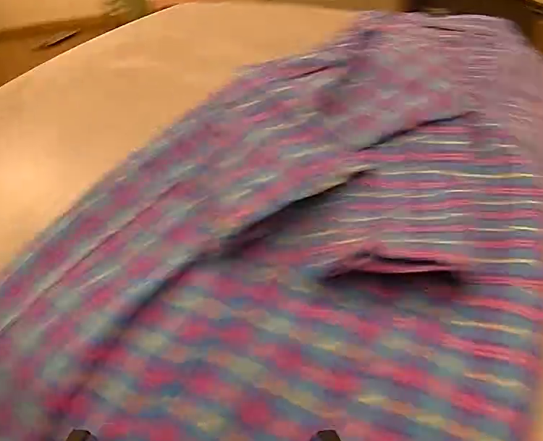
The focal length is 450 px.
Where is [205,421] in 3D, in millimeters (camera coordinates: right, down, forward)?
(-26, 82, 170)

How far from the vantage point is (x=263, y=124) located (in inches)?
13.43

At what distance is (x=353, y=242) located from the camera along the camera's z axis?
237mm

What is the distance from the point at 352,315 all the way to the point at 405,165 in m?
0.129

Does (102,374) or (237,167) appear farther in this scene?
(237,167)

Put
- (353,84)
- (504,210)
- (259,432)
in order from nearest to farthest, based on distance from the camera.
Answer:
1. (259,432)
2. (504,210)
3. (353,84)

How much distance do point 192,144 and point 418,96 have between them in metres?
0.193

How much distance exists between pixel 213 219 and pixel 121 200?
6.7cm

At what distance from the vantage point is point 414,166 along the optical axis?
0.296 metres

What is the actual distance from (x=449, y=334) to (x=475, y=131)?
0.201 metres

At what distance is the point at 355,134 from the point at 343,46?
16.5 centimetres

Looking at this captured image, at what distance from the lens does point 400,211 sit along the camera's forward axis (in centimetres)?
25.7

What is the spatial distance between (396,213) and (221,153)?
13.0cm

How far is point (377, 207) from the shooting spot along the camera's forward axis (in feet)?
0.864

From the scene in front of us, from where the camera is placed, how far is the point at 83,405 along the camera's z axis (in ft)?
0.579

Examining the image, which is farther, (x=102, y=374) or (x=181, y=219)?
(x=181, y=219)

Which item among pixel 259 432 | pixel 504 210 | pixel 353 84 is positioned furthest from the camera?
pixel 353 84

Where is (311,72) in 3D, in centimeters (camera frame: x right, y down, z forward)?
(3.9, -13.6, 39.6)

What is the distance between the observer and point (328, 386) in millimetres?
182

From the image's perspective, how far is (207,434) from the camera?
0.543 ft

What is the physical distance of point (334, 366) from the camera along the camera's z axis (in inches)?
7.51

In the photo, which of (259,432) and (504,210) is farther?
(504,210)

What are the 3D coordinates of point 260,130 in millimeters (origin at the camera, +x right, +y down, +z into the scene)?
(-7, -68, 335)
